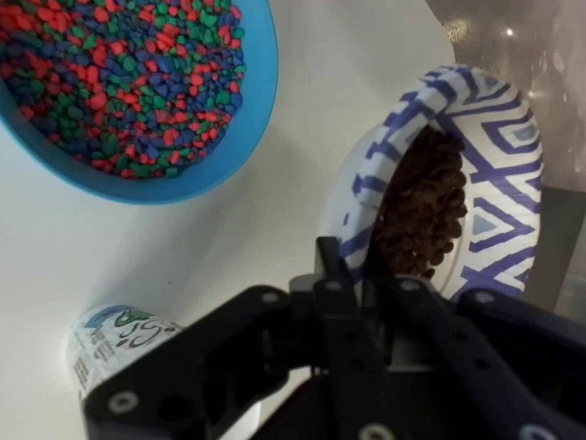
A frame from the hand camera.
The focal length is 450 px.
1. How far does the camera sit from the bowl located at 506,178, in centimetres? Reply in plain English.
The bowl located at 506,178 sits 21.6 centimetres from the camera.
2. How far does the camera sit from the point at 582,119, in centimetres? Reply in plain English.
The point at 582,119 sits 301.0 centimetres from the camera.
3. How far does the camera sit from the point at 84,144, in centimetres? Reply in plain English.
The point at 84,144 sits 26.0 centimetres from the camera.
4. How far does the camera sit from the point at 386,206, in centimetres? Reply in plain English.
The point at 386,206 sits 20.4 centimetres from the camera.
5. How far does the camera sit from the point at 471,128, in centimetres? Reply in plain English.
The point at 471,128 sits 20.3 centimetres from the camera.
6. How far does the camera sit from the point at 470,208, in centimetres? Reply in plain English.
The point at 470,208 sits 22.8 centimetres from the camera.
